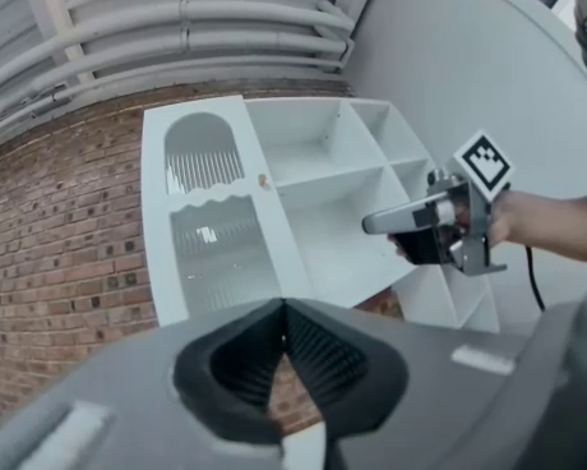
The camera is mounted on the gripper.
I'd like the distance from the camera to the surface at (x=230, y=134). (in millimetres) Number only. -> 444
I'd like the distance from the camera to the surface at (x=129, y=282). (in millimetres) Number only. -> 535
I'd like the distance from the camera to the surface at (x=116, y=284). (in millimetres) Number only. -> 517
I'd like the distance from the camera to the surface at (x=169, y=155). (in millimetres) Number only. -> 388
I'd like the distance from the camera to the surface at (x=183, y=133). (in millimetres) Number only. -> 412
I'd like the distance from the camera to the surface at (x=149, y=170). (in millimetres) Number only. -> 352
